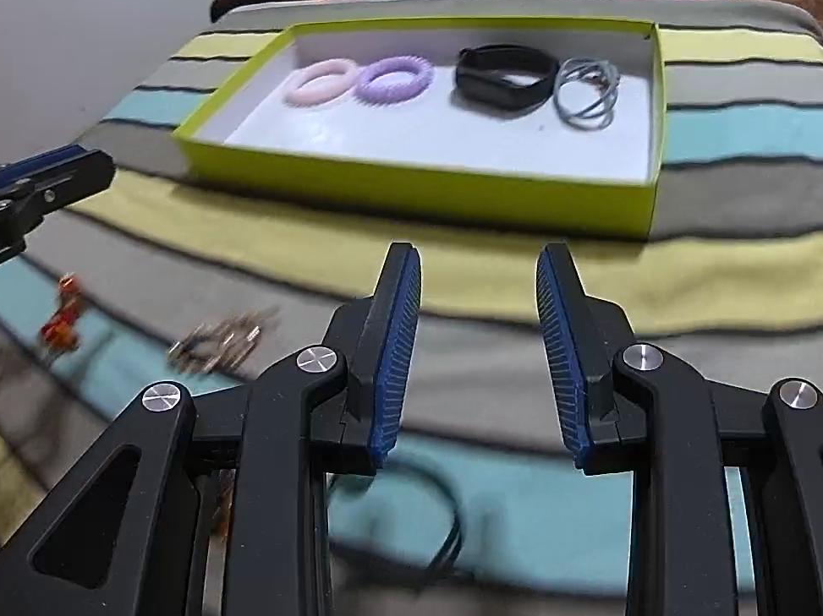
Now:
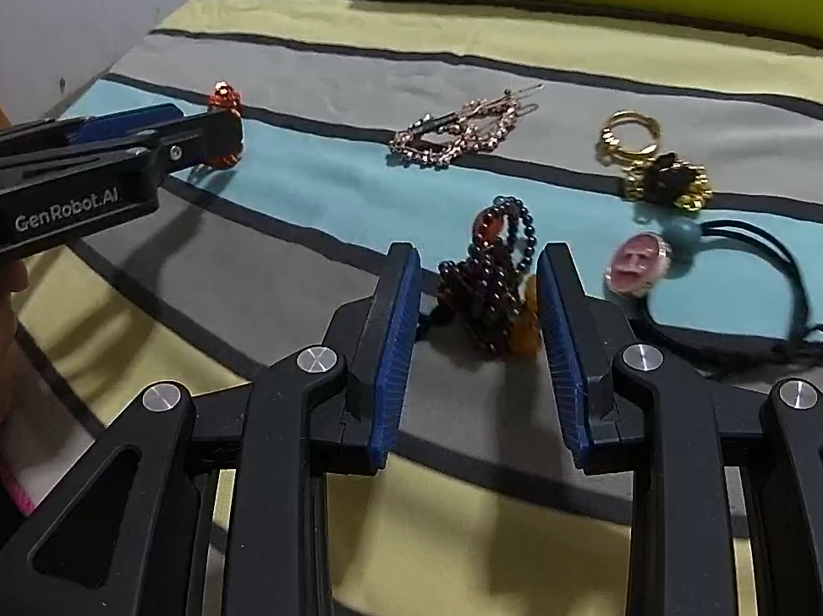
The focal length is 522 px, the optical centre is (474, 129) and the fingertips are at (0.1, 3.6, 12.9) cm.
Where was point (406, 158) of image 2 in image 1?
[180, 366]
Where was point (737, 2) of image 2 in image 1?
[494, 204]
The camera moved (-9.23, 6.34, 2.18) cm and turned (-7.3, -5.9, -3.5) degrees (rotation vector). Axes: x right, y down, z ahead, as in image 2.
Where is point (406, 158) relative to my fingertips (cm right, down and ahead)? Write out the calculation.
Match in image 1: (180, 366)
Lens distortion: too large to triangulate
Depth: about 19.1 cm
Right of the camera = (x - centre x) * depth / focal length = (406 - 474) * 19.1 / 522 = -2.5 cm
Down from the camera = (y - centre y) * depth / focal length = (158 - 129) * 19.1 / 522 = 1.1 cm
From the fingertips = (right, down, depth) - fingertips = (-2.5, 1.1, 19.1) - (0.1, 3.6, 12.9) = (-2.6, -2.5, 6.2) cm
Between the fingers? no
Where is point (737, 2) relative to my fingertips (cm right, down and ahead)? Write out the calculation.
Match in image 1: (494, 204)
Lens distortion: too large to triangulate
Depth: about 21.2 cm
Right of the camera: about 12.0 cm
Down from the camera: about -5.8 cm
From the fingertips = (right, down, depth) - fingertips = (12.0, -5.8, 21.2) - (0.1, 3.6, 12.9) = (11.9, -9.4, 8.3) cm
Between the fingers? no
